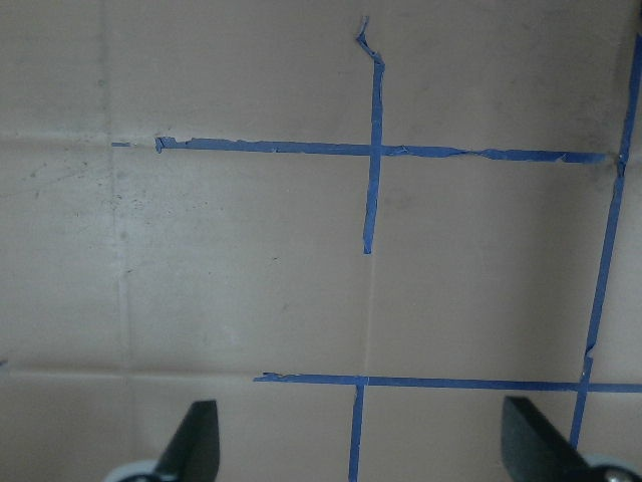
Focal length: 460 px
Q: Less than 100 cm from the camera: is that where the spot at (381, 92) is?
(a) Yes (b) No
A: (a) Yes
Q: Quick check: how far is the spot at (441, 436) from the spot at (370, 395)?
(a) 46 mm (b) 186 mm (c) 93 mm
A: (c) 93 mm
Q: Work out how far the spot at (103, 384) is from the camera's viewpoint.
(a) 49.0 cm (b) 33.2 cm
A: (a) 49.0 cm
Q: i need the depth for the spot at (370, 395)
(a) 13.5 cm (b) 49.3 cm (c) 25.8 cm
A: (b) 49.3 cm
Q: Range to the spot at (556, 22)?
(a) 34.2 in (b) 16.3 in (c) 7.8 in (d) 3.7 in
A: (b) 16.3 in
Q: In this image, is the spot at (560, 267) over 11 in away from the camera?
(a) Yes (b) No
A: (a) Yes
